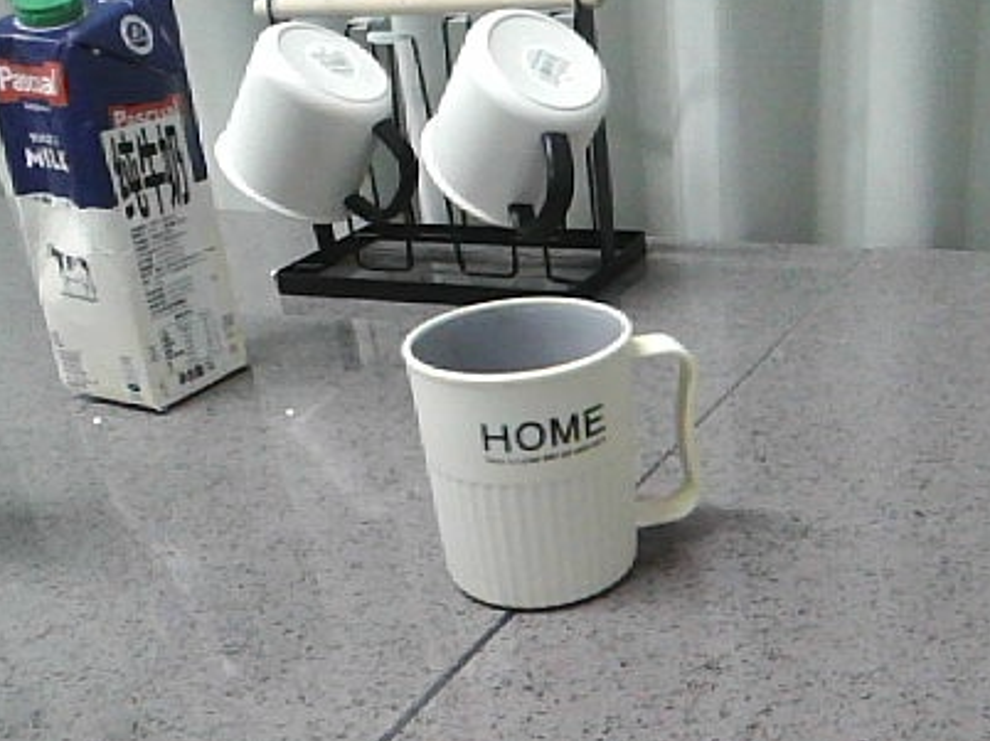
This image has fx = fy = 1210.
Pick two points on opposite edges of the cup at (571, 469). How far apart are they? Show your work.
Actual size ≈ 11.4 cm
Edge pixels: (537, 300), (597, 591)
Size in the image = √((597 - 537)² + (591 - 300)²) = 297 px
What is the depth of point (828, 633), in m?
0.429
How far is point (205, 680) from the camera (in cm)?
43.5
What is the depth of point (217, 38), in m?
0.963
